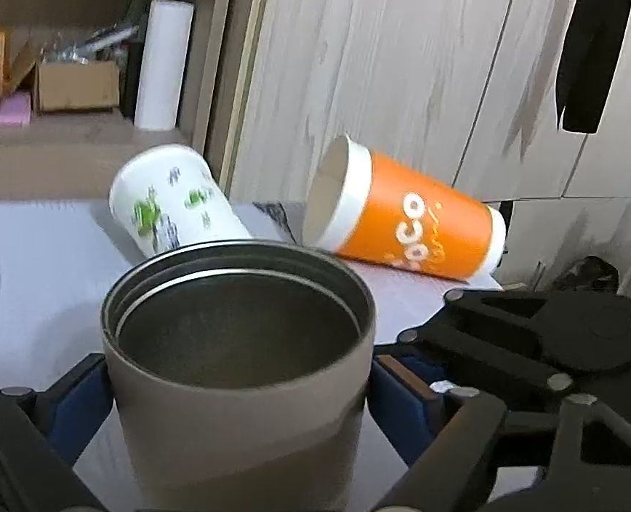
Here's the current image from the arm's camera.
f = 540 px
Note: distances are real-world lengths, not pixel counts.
As the crow flies, the point at (584, 311) to the point at (123, 183) is 10 in.
The segment joining the point at (377, 397) and the point at (86, 82) has a length of 27 in.
The z-distance from the camera to the point at (469, 134) is 32 in.
The camera sees the point at (584, 311) at a depth of 7 in.
The depth at the point at (86, 82) is 26 in.
